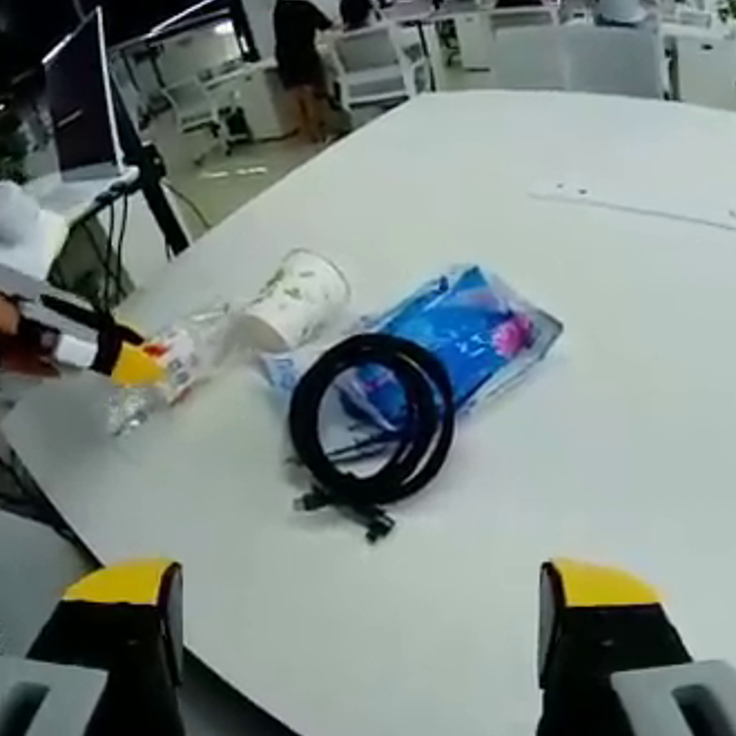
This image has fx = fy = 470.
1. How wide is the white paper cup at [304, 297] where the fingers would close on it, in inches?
approx. 2.4 in
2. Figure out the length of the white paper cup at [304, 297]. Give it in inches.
approx. 3.7 in
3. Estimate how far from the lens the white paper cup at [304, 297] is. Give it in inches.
approx. 15.4 in
